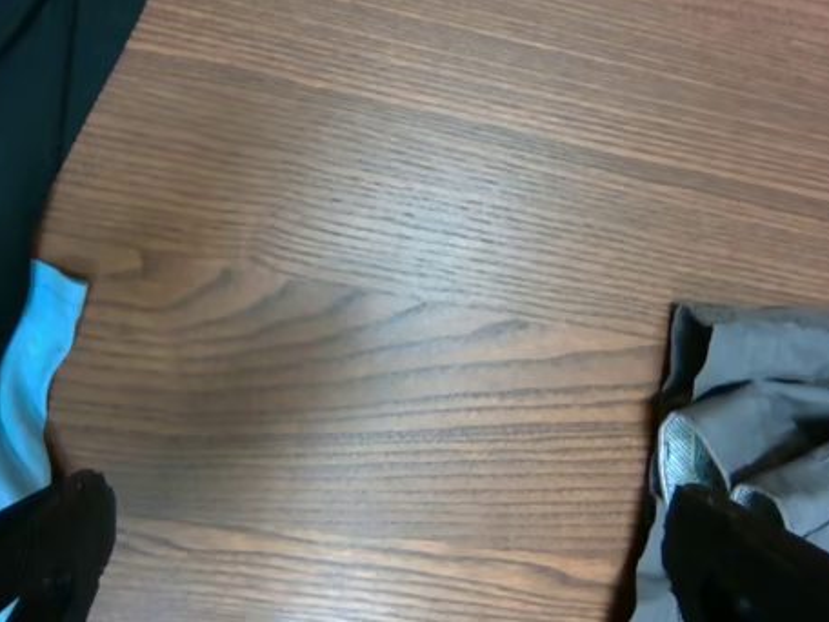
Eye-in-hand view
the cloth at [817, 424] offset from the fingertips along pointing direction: 18 centimetres
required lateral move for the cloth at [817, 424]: Right
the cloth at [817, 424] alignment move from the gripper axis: Right 22 centimetres, down 12 centimetres
